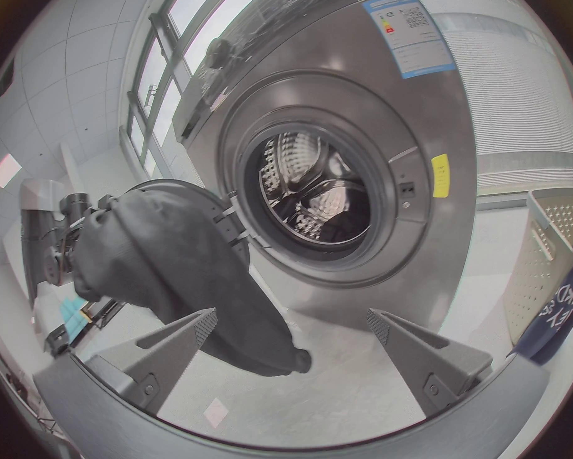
Which is closer to where the photo was taken from, the point at (303,342) or the point at (145,157)? The point at (303,342).
Guess how far the point at (329,158) is from the lens. Roughly is fine. 489 millimetres.
Guess how far the point at (332,131) is from the lens. Roughly is fine. 195 millimetres.
I want the one farther from the camera, the point at (281,130) or the point at (202,367). The point at (202,367).
